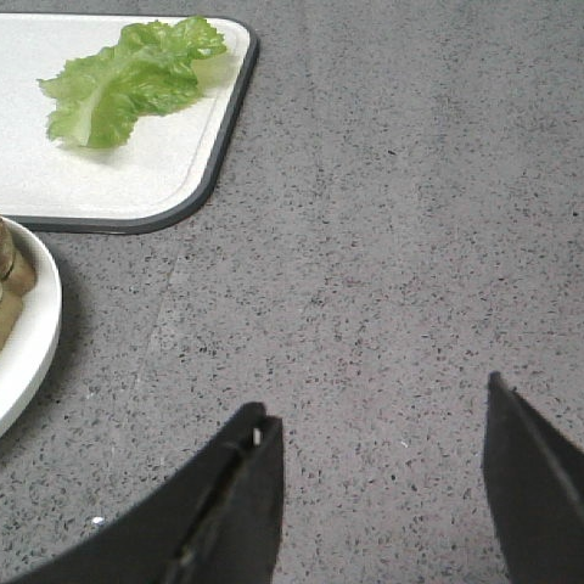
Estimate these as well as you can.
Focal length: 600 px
If a box is put right beside the lettuce at [144, 76] on its right-hand side in the picture, is it horizontally closer to the bread at [9, 274] than the lettuce at [144, 76] is?
a) yes b) no
b)
In standard image pixel coordinates, would the check x(the bread at [9, 274]) > x(the lettuce at [144, 76]) pass?
a) no b) yes
a)
Were the photo reflected across its vertical midline, where would the plate at [13, 377] end up, left or right?
a) right b) left
a)
Measuring distance in pixels from the image's bottom edge, which of the lettuce at [144, 76] or the bread at [9, 274] is farther?
a) the bread b) the lettuce
b)
If something struck the plate at [13, 377] on its left as seen in the photo, would the plate at [13, 377] move toward the middle or the edge of the frame?
a) the edge b) the middle
b)
